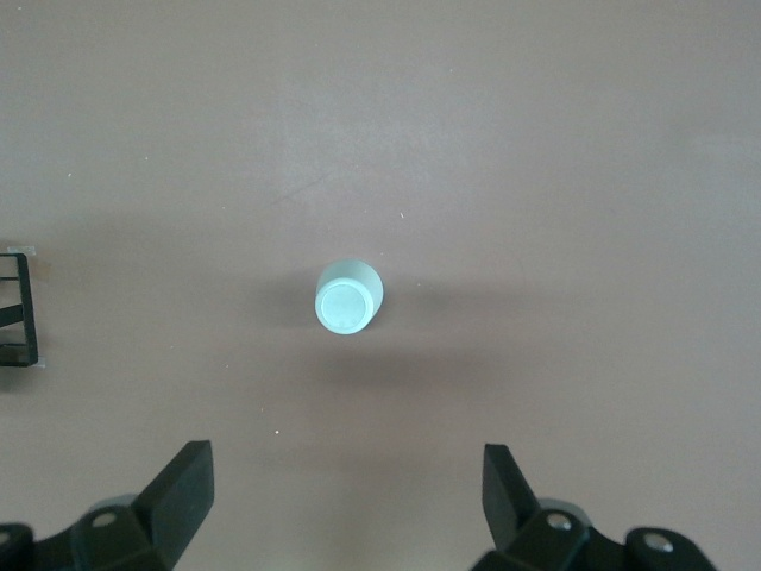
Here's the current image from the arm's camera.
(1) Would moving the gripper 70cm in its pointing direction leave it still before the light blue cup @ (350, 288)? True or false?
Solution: false
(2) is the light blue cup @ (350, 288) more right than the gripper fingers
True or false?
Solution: false
